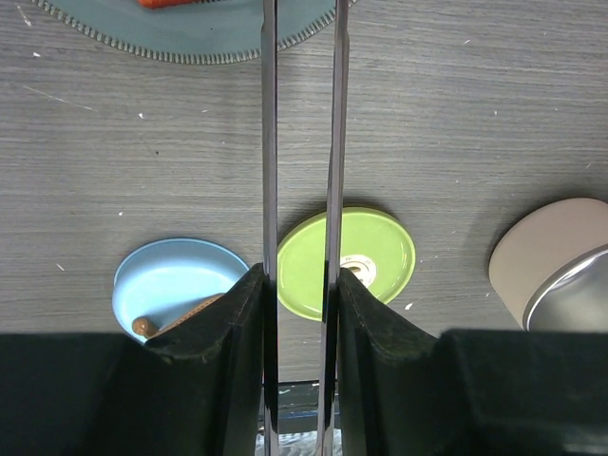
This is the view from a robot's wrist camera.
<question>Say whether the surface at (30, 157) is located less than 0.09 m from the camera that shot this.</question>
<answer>nope</answer>
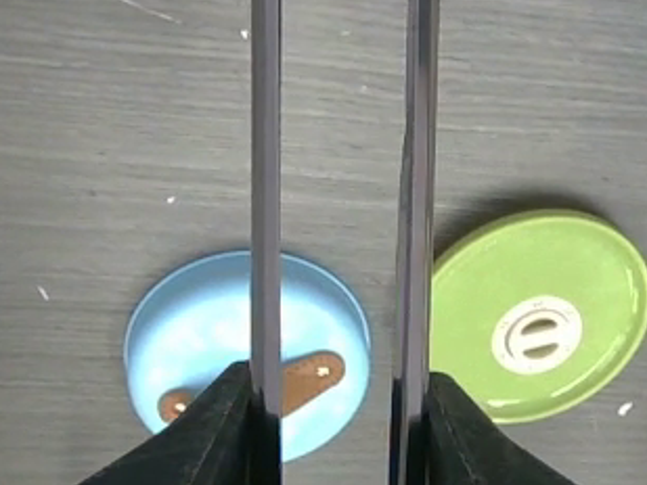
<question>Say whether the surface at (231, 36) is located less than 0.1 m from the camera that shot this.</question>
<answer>nope</answer>
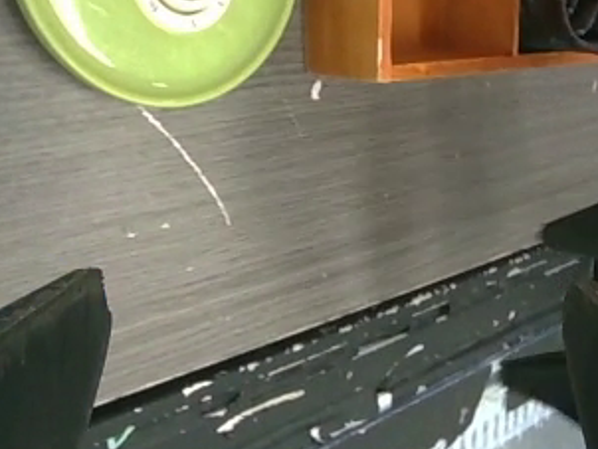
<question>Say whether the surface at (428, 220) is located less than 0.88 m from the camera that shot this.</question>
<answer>yep</answer>
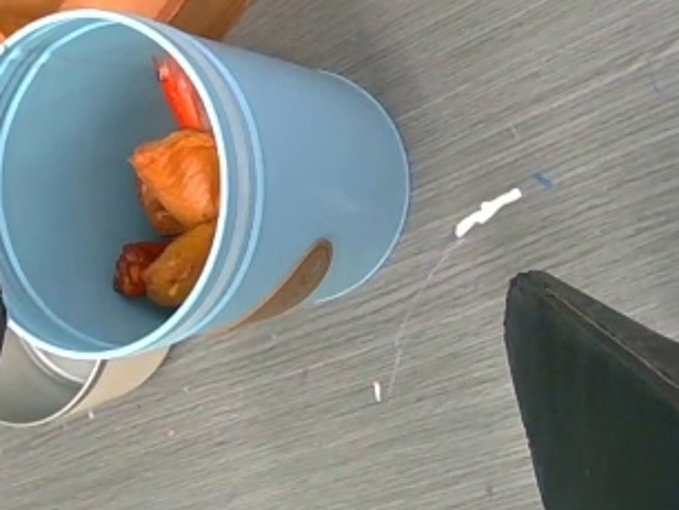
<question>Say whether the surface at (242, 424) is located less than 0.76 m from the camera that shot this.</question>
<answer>yep</answer>
